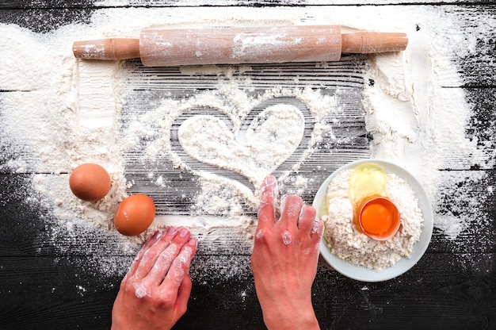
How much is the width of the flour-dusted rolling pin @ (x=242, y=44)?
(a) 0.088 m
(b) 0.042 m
b
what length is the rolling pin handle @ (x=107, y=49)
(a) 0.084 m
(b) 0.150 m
a
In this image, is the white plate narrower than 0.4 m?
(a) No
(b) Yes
b
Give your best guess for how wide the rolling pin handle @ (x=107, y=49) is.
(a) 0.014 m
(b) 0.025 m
b
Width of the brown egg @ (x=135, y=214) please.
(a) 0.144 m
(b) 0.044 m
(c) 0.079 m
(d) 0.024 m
b
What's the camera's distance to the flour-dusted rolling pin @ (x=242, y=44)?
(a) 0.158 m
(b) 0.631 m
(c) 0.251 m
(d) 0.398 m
b
